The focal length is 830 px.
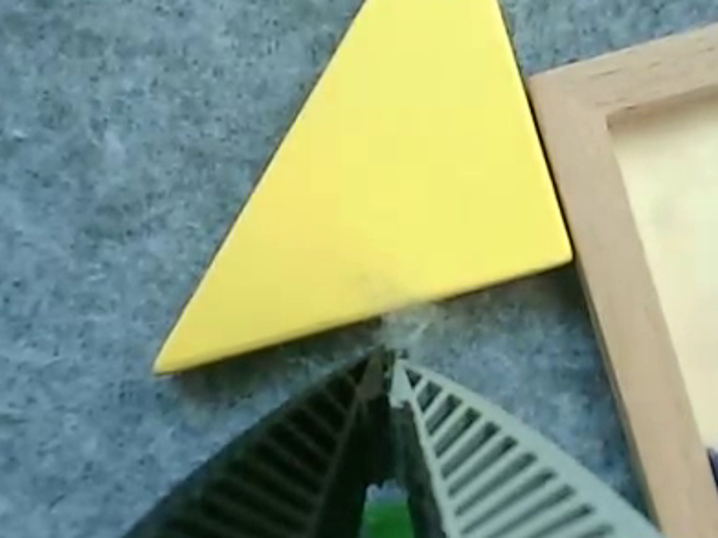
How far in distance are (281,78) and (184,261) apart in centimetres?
3.5

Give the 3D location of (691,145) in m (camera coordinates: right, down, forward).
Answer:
(0.053, -0.020, 0.129)

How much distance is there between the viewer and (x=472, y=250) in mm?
127

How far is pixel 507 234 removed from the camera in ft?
0.41

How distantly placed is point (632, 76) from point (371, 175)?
0.04m

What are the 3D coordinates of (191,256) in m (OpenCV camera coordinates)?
(-0.028, -0.002, 0.141)

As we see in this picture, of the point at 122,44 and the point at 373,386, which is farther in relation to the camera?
the point at 122,44

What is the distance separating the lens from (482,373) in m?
0.13

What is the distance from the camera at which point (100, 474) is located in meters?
0.14

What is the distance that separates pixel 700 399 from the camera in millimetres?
126

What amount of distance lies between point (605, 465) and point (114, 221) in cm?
9.0

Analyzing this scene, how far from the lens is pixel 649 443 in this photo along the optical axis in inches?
4.81

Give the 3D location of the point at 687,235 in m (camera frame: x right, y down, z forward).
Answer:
(0.052, -0.005, 0.129)

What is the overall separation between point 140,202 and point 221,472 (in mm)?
59

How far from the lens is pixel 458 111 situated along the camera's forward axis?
12.9 cm

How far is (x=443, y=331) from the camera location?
135 millimetres

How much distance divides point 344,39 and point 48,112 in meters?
0.05

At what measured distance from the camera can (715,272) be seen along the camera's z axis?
0.13m

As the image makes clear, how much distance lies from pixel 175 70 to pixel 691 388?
0.10 meters
